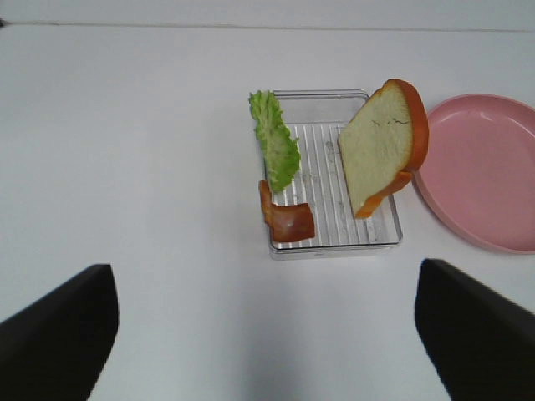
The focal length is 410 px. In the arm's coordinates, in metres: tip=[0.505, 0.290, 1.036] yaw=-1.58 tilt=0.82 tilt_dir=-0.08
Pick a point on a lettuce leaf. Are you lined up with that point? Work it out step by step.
Lettuce leaf: at (279, 148)
Going straight down, the gripper lands at: (231, 355)
Error right in the picture ≈ 0.046 m
Error up in the picture ≈ 0.222 m
Picture right, in the arm's axes = (cos(yaw), sin(yaw)) = (cos(-1.58), sin(-1.58)) = (-0.009, -1.000)
Picture up, in the arm's axes = (-sin(yaw), cos(yaw)) = (1.000, -0.009)
Move = error right · picture right + error up · picture up = 0.046 · (-0.009, -1.000) + 0.222 · (1.000, -0.009) = (0.222, -0.048) m
New position = tip + move = (0.505, 0.290) + (0.222, -0.048) = (0.727, 0.242) m
Length of the move = √(0.222² + (-0.048)²) = 0.227 m
Lined up (within 0.02 m)? 0.227 ≥ 0.02, so no
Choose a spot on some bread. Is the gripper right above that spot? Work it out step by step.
Bread: at (383, 142)
Going straight down, the gripper lands at: (231, 355)
Error right in the picture ≈ 0.138 m
Error up in the picture ≈ 0.191 m
Picture right, in the arm's axes = (cos(yaw), sin(yaw)) = (cos(-1.58), sin(-1.58)) = (-0.009, -1.000)
Picture up, in the arm's axes = (-sin(yaw), cos(yaw)) = (1.000, -0.009)
Move = error right · picture right + error up · picture up = 0.138 · (-0.009, -1.000) + 0.191 · (1.000, -0.009) = (0.190, -0.140) m
New position = tip + move = (0.505, 0.290) + (0.190, -0.140) = (0.695, 0.150) m
Length of the move = √(0.190² + (-0.140)²) = 0.236 m
Lined up (within 0.02 m)? 0.236 ≥ 0.02, so no
